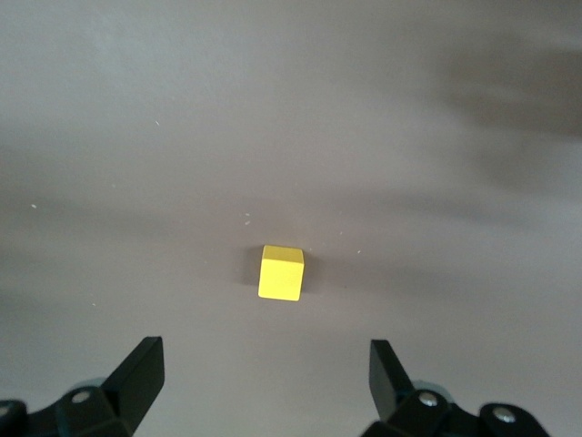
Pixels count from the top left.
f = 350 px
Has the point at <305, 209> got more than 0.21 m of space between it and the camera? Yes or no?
Yes.
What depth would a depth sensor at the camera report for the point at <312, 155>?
0.421 m.
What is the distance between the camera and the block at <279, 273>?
0.412 m.
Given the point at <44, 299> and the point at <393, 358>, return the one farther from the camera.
The point at <44, 299>.
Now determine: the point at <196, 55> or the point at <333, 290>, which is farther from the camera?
The point at <333, 290>.
